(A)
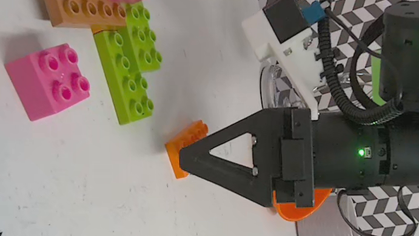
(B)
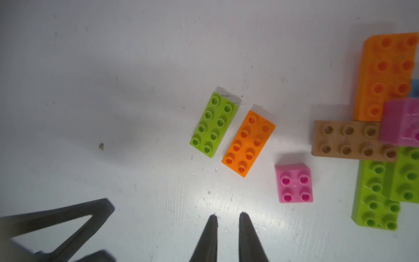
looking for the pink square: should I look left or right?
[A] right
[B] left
[A] right
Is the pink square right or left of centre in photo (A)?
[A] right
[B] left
[B] left
